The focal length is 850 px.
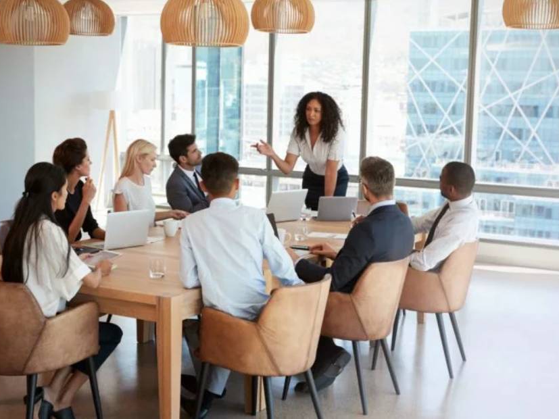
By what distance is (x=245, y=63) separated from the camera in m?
9.99

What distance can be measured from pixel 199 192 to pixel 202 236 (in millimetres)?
2385

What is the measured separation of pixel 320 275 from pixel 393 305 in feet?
1.34

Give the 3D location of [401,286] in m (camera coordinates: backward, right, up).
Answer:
(-4.38, 0.63, -0.40)

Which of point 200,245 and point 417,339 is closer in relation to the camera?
point 200,245

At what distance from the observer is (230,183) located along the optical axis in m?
3.84

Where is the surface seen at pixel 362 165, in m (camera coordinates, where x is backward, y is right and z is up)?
(-4.49, 0.44, 0.24)

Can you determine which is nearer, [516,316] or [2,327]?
[2,327]

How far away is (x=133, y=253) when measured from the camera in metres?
4.59

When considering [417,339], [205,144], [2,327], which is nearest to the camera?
[2,327]

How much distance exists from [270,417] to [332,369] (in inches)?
32.1

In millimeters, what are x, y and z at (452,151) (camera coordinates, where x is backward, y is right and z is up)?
(-8908, 1823, 616)

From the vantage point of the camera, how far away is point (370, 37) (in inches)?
362

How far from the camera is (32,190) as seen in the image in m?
3.65

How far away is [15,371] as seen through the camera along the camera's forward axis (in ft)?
12.0

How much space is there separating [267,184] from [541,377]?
5420 millimetres

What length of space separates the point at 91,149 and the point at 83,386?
6625 mm

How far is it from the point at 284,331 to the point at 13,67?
7024 mm

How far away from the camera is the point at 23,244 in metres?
3.60

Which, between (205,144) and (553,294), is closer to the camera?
(553,294)

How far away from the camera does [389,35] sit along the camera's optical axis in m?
9.11

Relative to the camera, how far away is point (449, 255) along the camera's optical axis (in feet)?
16.2

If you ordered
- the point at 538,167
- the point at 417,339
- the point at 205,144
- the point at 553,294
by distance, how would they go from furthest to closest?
the point at 205,144
the point at 538,167
the point at 553,294
the point at 417,339
